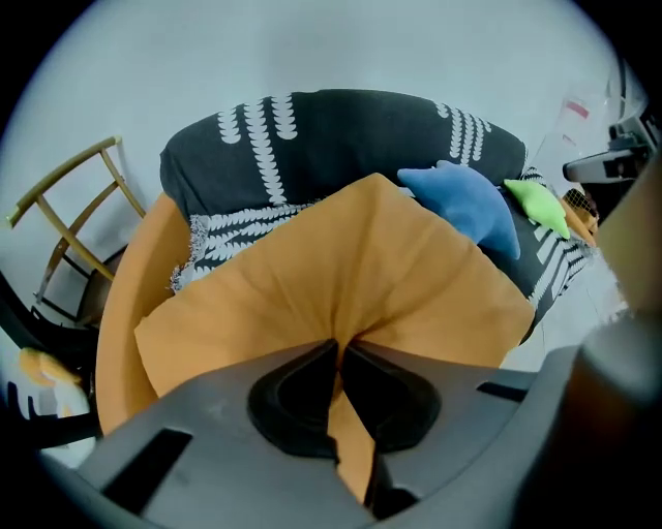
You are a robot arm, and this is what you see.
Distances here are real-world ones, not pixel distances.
Euclidean distance pixel (367, 122) to pixel (230, 226):
440 mm
pixel (230, 226) depth value:
367 mm
pixel (441, 179) range from camera:
274 mm
distance camera to pixel (464, 219):
244 mm
pixel (449, 137) z distance from camera:
338 mm
pixel (367, 122) distance to camera:
298 mm
pixel (334, 148) depth (from camera):
328 mm
